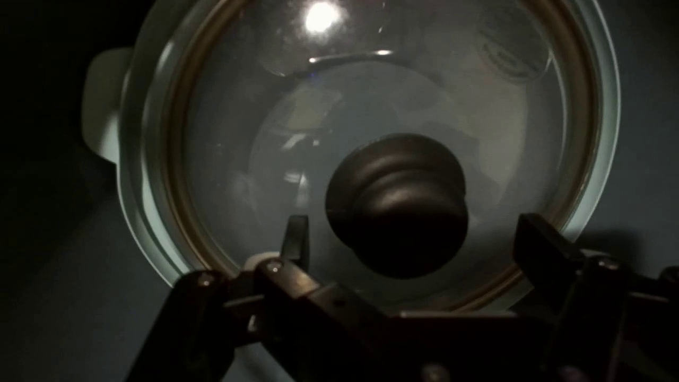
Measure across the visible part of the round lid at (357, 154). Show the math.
Real size ~ 18.7 cm
Edges: (167, 154), (593, 154)
Size in the image = 593 - 167 = 426 px
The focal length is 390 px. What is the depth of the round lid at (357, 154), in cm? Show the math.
Depth = focal length * real size / size in the image = 390 * 18.7 / 426 = 17.1 cm
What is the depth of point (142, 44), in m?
0.141
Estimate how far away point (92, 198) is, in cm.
17.0
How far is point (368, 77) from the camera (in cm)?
17.0
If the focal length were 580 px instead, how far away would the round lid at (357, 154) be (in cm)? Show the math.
Depth = focal length * real size / size in the image = 580 * 18.7 / 426 = 25.5 cm
